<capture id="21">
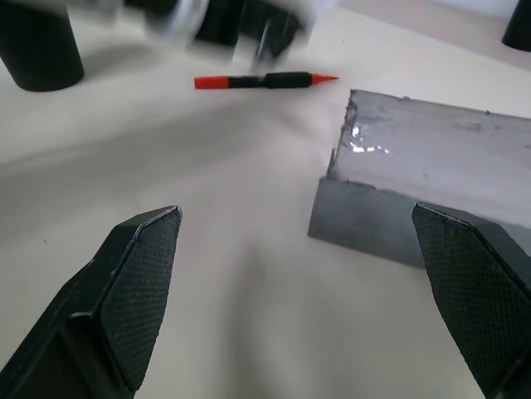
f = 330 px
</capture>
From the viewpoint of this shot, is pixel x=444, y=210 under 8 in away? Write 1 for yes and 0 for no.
1

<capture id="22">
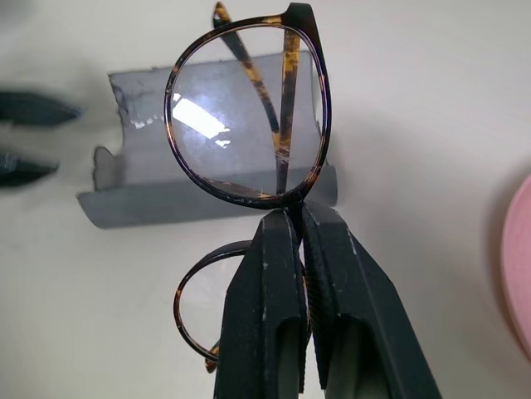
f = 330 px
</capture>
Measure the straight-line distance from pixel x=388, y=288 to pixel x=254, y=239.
~1.2 in

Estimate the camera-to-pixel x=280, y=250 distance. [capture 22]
~2.8 in

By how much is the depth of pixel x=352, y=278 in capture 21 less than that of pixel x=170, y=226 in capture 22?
2.4 in

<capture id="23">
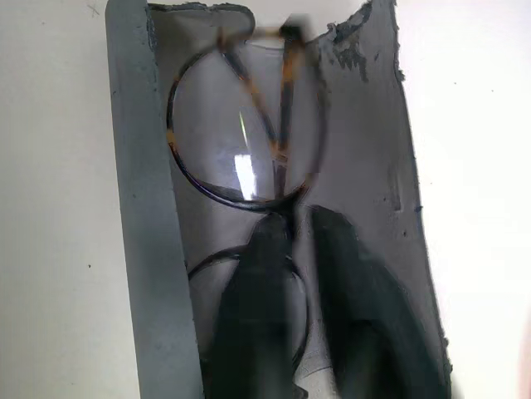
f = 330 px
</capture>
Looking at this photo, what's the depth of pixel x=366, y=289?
~2.5 in

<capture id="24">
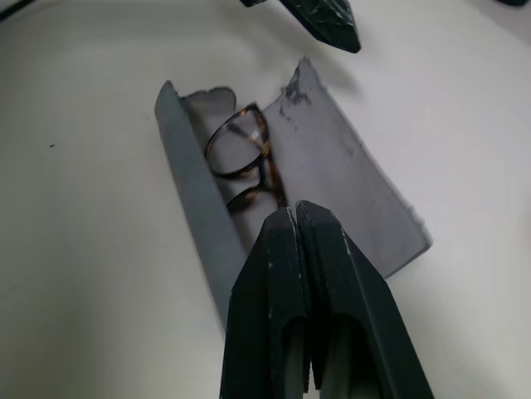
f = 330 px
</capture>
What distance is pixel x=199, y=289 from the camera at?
~6.5 in

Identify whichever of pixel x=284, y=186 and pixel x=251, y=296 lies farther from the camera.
pixel x=284, y=186

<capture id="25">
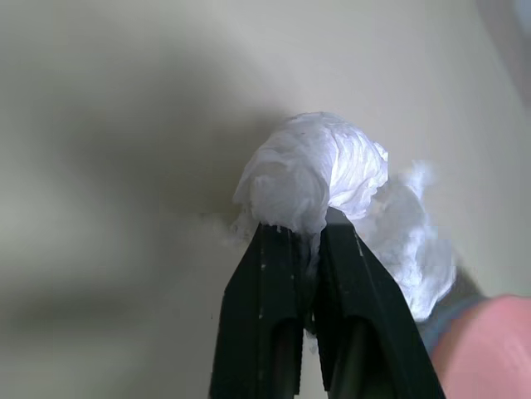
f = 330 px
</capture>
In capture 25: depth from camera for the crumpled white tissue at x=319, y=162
~3.2 in

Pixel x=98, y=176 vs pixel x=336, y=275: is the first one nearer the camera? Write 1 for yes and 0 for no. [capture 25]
0

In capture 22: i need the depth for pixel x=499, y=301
~7.1 in

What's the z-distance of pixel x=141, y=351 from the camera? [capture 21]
~2.8 in

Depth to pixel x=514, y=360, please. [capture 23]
~7.5 in

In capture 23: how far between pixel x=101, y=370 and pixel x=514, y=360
~8.7 in

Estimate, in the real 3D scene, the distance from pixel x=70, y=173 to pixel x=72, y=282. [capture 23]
~1.6 in

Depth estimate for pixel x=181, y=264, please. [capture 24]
~6.8 in

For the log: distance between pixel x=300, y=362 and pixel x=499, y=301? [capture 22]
~6.8 in

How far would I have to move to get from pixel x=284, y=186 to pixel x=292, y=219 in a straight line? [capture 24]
~5.2 in

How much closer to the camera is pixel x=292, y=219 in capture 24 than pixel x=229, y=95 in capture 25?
1.8 in

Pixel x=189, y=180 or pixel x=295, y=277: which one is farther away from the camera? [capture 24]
pixel x=189, y=180

